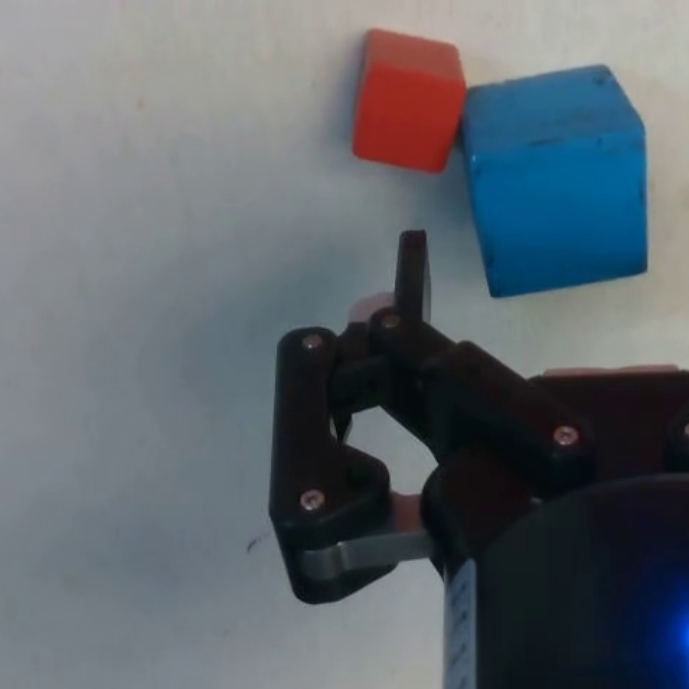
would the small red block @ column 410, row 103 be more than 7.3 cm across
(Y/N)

N

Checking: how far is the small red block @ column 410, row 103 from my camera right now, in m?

around 0.254 m

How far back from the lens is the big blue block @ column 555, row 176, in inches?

around 9.9 in

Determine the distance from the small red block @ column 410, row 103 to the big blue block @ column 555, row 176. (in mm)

around 47 mm

